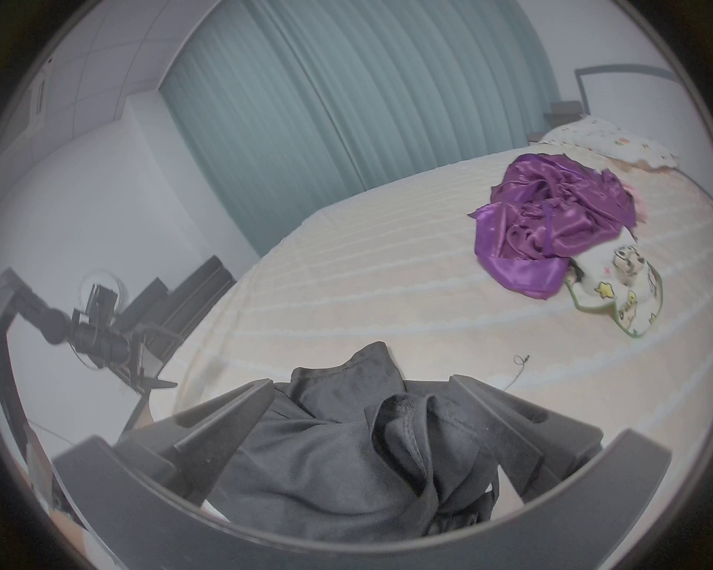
Seen from the camera, pixel (x=463, y=286) lies at a depth of 249 mm.
The camera is separated from pixel (x=227, y=233) by 1954 mm.
The 3D distance between pixel (x=346, y=261) and pixel (x=447, y=289) comes to 261 mm.
The camera is separated from pixel (x=369, y=270) by 387 mm.
Looking at pixel (x=383, y=174) and pixel (x=346, y=261), the camera sits closer to pixel (x=346, y=261).
Along the camera's viewing axis, pixel (x=447, y=289) is 258 mm out.
Relative to the camera, pixel (x=459, y=139) sits at a depth of 1037 mm.
